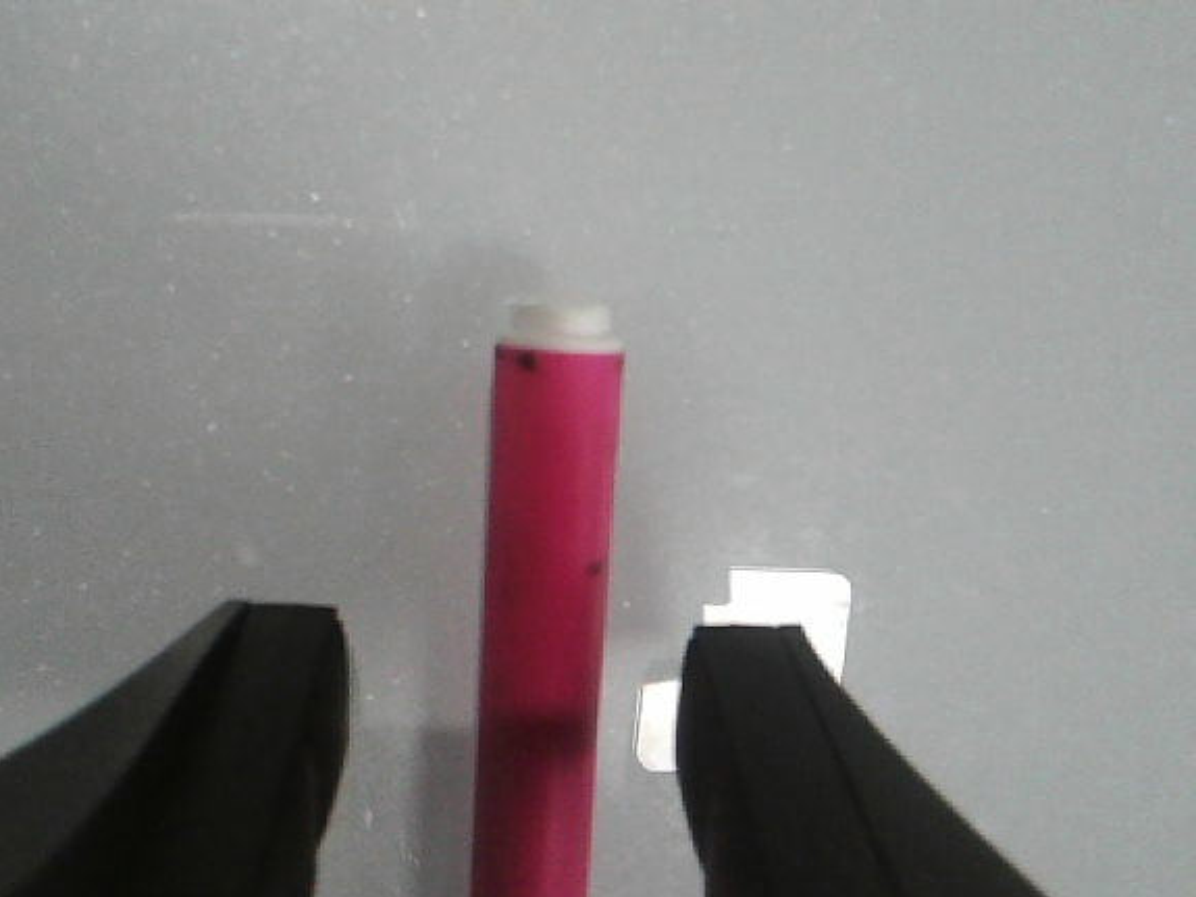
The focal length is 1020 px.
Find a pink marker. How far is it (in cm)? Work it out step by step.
Position in the image: (560, 359)
Opposite edges: (484, 647), (602, 655)
Apparent size = √((602 − 484)² + (655 − 647)²) = 118 px
Actual size ≈ 1.4 cm
Distance from the camera = focal length × actual size ÷ apparent size = 1020 × 1.4 ÷ 118 = 12.1 cm
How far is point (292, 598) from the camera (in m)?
0.131
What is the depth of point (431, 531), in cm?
13.3
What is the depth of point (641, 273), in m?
0.132
